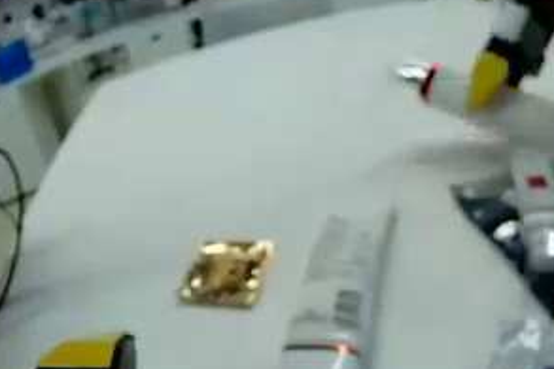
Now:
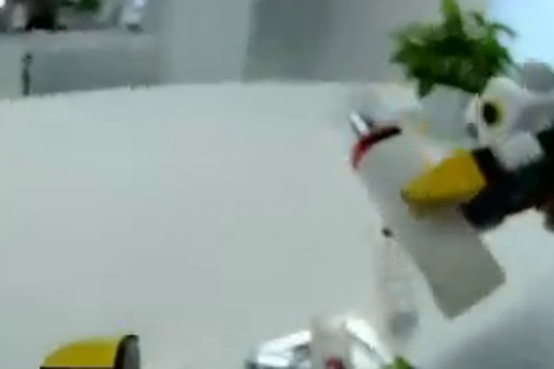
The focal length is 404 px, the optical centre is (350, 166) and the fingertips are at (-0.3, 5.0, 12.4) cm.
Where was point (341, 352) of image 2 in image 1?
[542, 173]
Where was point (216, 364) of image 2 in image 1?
[422, 201]
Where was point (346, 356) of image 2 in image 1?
[546, 174]
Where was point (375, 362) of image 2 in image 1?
out of view
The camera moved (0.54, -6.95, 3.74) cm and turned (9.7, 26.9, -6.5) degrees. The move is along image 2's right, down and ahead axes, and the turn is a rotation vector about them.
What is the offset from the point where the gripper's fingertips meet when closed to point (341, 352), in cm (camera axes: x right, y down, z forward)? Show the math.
Same point in image 1: (542, 173)
Lens distortion: too large to triangulate
Estimated depth ≈ 26.0 cm
Right of the camera ≈ -0.7 cm
Down from the camera ≈ 13.0 cm
From the fingertips = (right, down, depth) − fingertips = (-0.7, 13.0, 26.0) − (-0.3, 5.0, 12.4) = (-0.4, 8.0, 13.6) cm
Between the fingers? no
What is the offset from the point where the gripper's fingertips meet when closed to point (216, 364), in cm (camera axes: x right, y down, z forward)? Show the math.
Same point in image 1: (422, 201)
Lens distortion: too large to triangulate
Estimated depth ≈ 26.4 cm
Right of the camera ≈ -10.1 cm
Down from the camera ≈ 14.8 cm
From the fingertips = (right, down, depth) − fingertips = (-10.1, 14.8, 26.4) − (-0.3, 5.0, 12.4) = (-9.8, 9.8, 14.0) cm
Between the fingers? no
